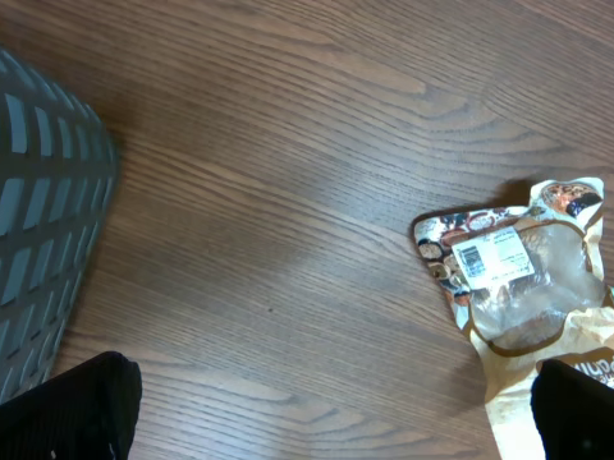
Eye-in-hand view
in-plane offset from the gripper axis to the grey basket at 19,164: 0.124 m to the left and 0.025 m up
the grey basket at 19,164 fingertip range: 0.153 m
